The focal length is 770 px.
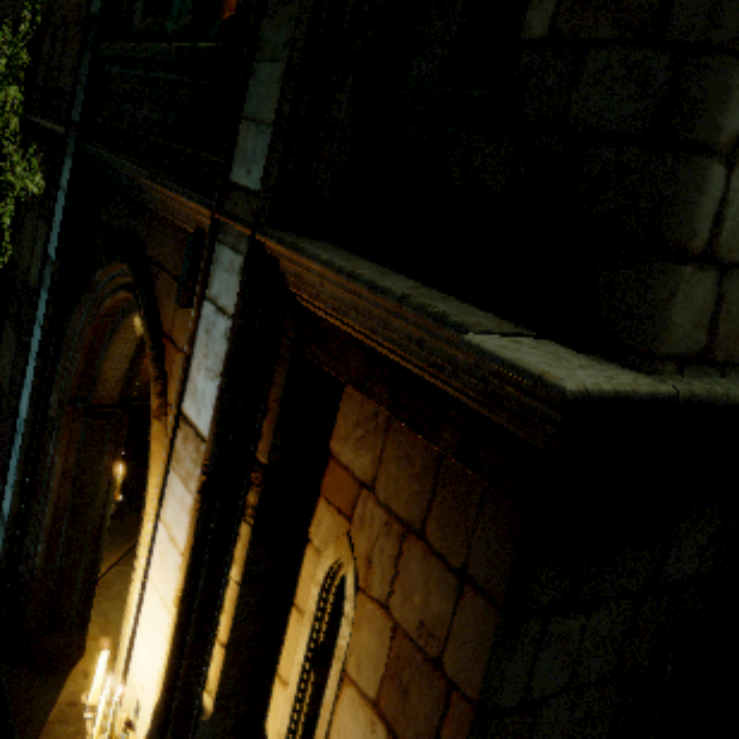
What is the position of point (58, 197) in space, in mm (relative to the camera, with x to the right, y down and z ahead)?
(-2918, -1655, 7032)

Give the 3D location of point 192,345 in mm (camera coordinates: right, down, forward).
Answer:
(-962, -163, 4195)

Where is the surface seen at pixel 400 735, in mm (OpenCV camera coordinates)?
(126, 1424, 3344)

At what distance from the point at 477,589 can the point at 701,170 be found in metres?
1.71

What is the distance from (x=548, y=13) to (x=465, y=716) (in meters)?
2.60

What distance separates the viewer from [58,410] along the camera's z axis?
7073mm

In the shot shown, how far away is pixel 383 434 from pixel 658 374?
55.1 inches

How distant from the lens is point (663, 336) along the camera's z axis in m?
2.34

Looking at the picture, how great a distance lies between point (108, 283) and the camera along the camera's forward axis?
6117mm

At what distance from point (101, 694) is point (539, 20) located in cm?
423

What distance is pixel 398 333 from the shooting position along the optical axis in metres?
2.89

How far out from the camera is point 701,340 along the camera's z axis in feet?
8.05

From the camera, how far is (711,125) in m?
2.14

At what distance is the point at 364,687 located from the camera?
357 centimetres

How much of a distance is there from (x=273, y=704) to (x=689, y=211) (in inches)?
128

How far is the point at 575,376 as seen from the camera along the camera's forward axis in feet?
6.92

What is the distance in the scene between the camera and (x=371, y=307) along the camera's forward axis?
3008 mm
